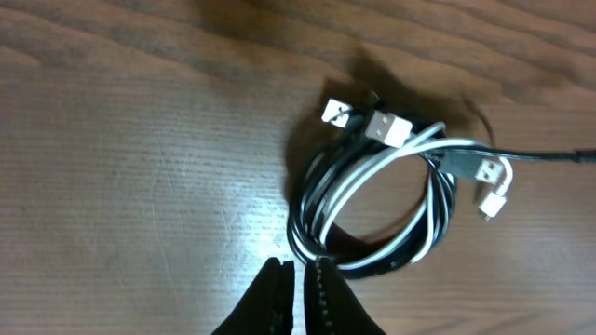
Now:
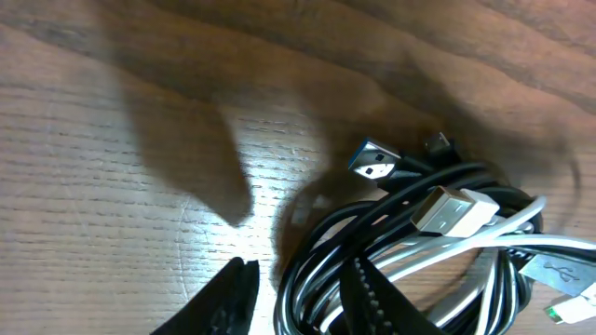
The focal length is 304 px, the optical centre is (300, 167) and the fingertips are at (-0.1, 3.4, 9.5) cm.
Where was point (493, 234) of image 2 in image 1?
[412, 144]
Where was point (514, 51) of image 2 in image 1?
[411, 39]
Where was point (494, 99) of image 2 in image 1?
[406, 69]
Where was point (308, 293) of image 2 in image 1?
[309, 206]
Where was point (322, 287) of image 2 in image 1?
[318, 200]
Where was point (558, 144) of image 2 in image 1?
[462, 98]
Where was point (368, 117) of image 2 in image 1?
[328, 86]
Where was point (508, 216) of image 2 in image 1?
[420, 131]
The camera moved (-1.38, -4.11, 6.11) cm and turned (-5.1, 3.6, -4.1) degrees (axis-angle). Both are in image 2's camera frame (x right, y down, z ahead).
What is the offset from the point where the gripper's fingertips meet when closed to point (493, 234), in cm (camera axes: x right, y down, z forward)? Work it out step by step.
In image 1: (412, 144)
Lens distortion: small
Corrected for the turn = (412, 144) rotated by (5.1, -3.6, 4.1) degrees = (394, 125)
Disparity in y = 125 - 234 = -109 px
Pixels from centre = 125 - 167 = -42 px
Depth = (focal length * move down - pixels from centre * move ahead) / disparity = (304 * (-4.11) - (-42) * 6.11) / (-109) = (-1249.44 - (-256.62)) / (-109) = -992.82 / (-109) = 9.1 cm
Right of the camera = (x - centre x) * depth / focal length = (493 - 300) * 9.1 / 304 = 5.8 cm
Down from the camera = (y - centre y) * depth / focal length = (234 - 167) * 9.1 / 304 = 2.0 cm
Offset = (right, down, depth) - fingertips = (5.8, 2.0, 9.1) - (-0.1, 3.4, 9.5) = (5.9, -1.4, -0.4) cm
Would the fingertips close on that exact spot? no
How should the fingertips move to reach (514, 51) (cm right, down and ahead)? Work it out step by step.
In image 1: (411, 39)
Lens distortion: small
Corrected for the turn = (411, 39) rotated by (5.1, -3.6, 4.1) degrees = (404, 17)
Disparity in x = 404 - 514 = -110 px
Pixels from centre = 404 - 300 = 104 px
Depth = (focal length * move right - pixels from centre * move ahead) / disparity = (304 * (-1.38) - 104 * 6.11) / (-110) = (-419.52 - 635.44) / (-110) = -1054.96 / (-110) = 9.6 cm
Right of the camera = (x - centre x) * depth / focal length = (514 - 300) * 9.6 / 304 = 6.8 cm
Down from the camera = (y - centre y) * depth / focal length = (51 - 167) * 9.6 / 304 = -3.7 cm
Offset = (right, down, depth) - fingertips = (6.8, -3.7, 9.6) - (-0.1, 3.4, 9.5) = (6.9, -7.1, 0.1) cm
Would the fingertips close on that exact spot? no
